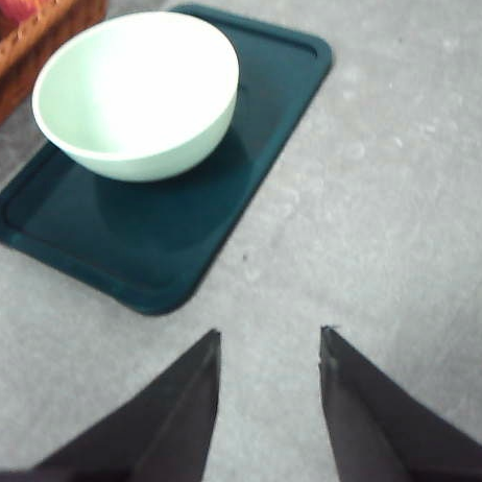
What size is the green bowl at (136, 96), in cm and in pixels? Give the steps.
Real size ~ 12.8 cm
Edge pixels: (32, 96), (235, 96)
Size in pixels = 235 - 32 = 203 px
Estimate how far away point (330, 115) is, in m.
0.37
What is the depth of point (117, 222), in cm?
32.3
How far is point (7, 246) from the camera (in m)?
0.32
